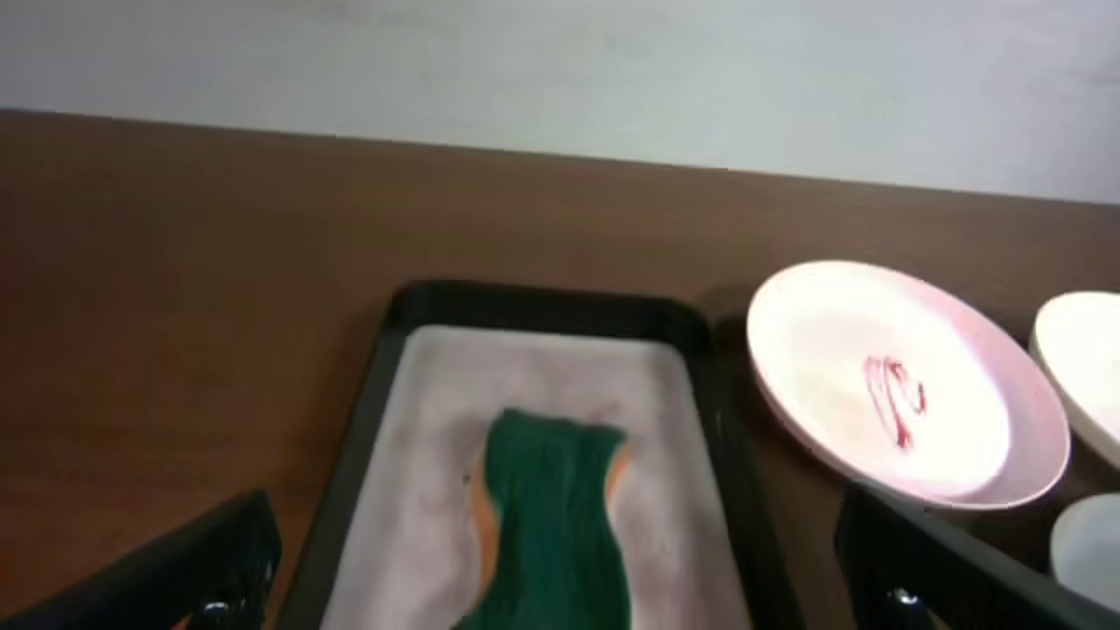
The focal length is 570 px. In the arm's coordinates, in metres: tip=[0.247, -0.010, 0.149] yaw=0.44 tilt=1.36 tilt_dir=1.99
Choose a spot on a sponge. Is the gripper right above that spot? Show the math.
Sponge: at (553, 462)
Spot straight below the gripper: below the image
Error right in the image ≈ 0.011 m
Error up in the image ≈ 0.109 m
Image right, in the arm's axes = (cos(yaw), sin(yaw)) = (cos(0.44), sin(0.44)) = (0.905, 0.426)
Image up, in the arm's axes = (-sin(yaw), cos(yaw)) = (-0.426, 0.905)
Move = error right · image right + error up · image up = 0.011 · (0.905, 0.426) + 0.109 · (-0.426, 0.905) = (-0.036, 0.103) m
New position = tip + move = (0.247, -0.010) + (-0.036, 0.103) = (0.211, 0.093) m
Distance to move = √((-0.036)² + 0.103²) = 0.109 m
Lined up (within 0.02 m)? 0.109 ≥ 0.02, so no
